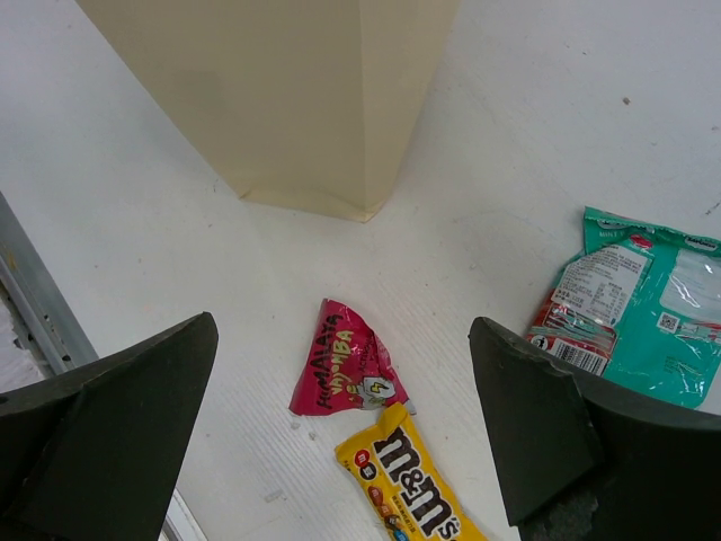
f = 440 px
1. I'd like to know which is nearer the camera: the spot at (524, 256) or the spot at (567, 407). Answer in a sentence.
It's the spot at (567, 407).
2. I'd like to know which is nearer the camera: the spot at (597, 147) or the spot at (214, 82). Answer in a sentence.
It's the spot at (214, 82).
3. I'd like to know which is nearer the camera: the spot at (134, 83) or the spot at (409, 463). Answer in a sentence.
It's the spot at (409, 463).
